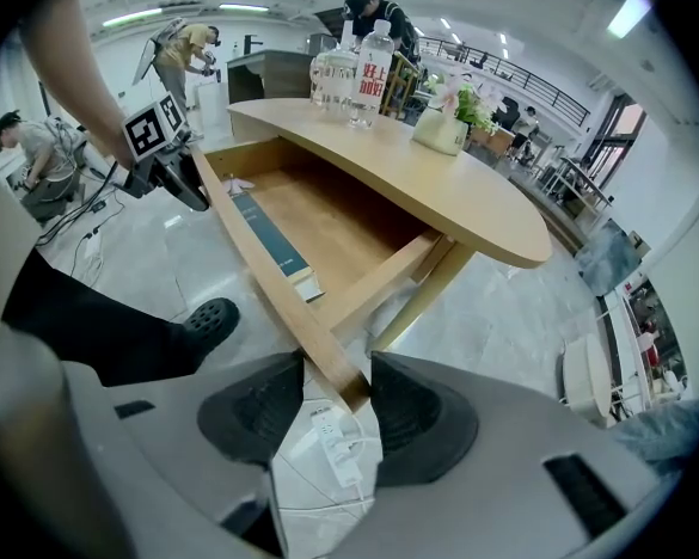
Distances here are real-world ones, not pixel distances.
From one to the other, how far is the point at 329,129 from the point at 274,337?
514mm

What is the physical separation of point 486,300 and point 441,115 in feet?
2.59

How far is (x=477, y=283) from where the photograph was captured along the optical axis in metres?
0.78

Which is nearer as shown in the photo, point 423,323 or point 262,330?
point 262,330

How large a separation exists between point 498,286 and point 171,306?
141.8 cm

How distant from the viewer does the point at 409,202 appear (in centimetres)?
15.7

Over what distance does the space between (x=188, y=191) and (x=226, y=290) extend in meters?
0.40

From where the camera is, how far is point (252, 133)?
316 millimetres

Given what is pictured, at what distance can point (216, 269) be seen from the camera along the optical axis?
1.791ft

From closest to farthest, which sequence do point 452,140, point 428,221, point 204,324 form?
point 428,221, point 452,140, point 204,324

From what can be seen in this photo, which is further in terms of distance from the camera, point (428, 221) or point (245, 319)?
point (245, 319)

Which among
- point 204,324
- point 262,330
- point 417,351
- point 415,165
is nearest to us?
point 415,165

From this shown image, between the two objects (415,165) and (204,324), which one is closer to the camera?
(415,165)

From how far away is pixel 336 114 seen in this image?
0.38 m

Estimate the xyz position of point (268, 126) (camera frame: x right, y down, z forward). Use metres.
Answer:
(-0.147, -0.282, 0.246)

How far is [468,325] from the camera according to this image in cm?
64.5

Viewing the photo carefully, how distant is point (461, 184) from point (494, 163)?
127.06 inches

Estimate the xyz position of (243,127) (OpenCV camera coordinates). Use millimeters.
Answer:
(-279, -402, 336)

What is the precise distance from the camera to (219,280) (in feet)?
1.73

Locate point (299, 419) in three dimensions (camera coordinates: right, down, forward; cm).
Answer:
(-11.9, 35.2, 38.1)

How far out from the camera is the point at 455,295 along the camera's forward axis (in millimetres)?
716

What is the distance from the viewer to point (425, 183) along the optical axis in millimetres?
182

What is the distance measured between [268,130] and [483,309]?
0.96 meters
